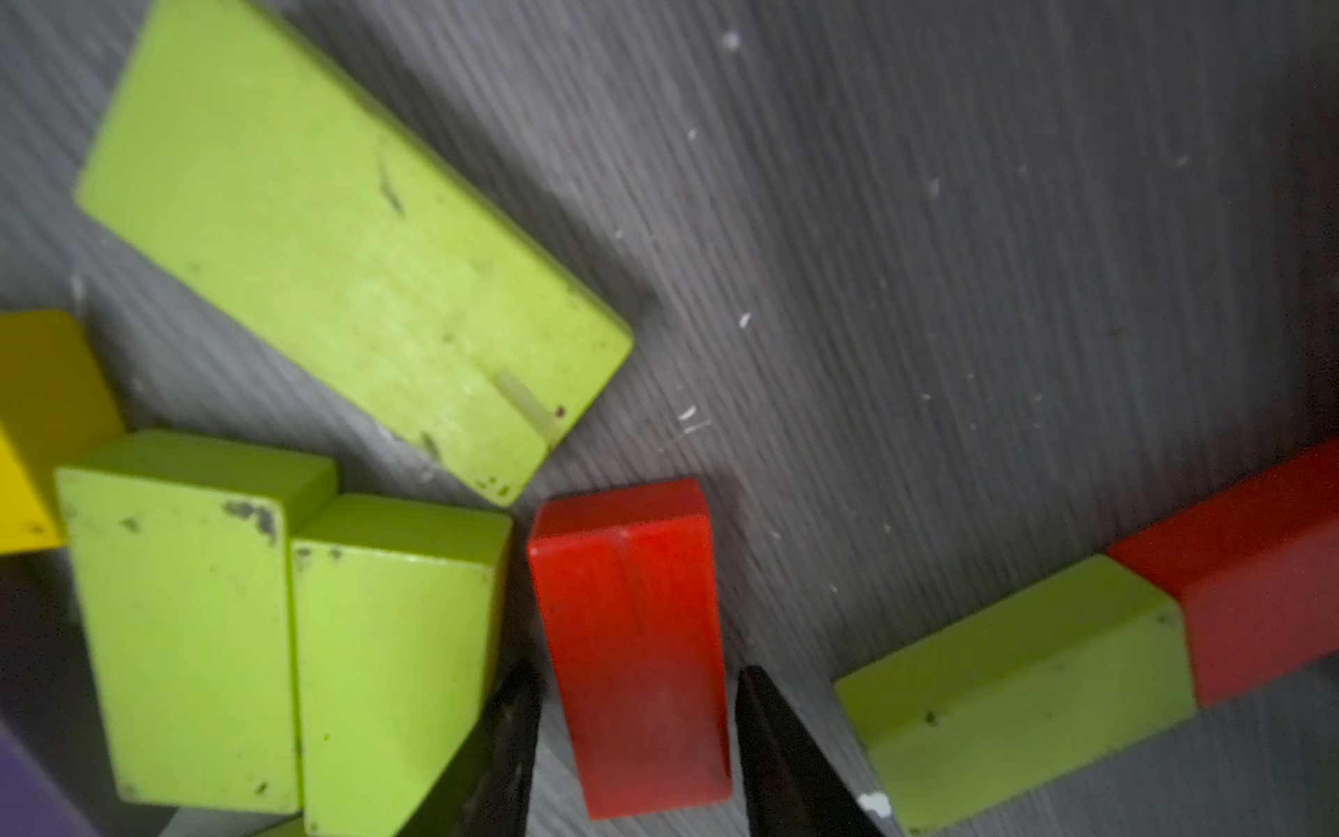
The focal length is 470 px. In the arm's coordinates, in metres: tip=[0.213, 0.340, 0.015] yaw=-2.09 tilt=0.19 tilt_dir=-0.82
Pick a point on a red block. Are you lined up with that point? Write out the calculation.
Red block: at (630, 616)
Where the gripper would land: (647, 689)
Gap right in the image ≈ -0.004 m
Gap up in the image ≈ 0.027 m
Image right, in the arm's axes = (cos(yaw), sin(yaw)) = (cos(-2.09), sin(-2.09)) = (-0.496, -0.868)
Image up, in the arm's axes = (-sin(yaw), cos(yaw)) = (0.868, -0.496)
Move = gap right × image right + gap up × image up = -0.004 × (-0.496, -0.868) + 0.027 × (0.868, -0.496) = (0.025, -0.010) m
Target = tip + move = (0.213, 0.340) + (0.025, -0.010) = (0.238, 0.330) m
Length of the move = √(0.025² + (-0.010)²) = 0.027 m
Lined up (within 0.02 m)? 0.027 ≥ 0.02, so no
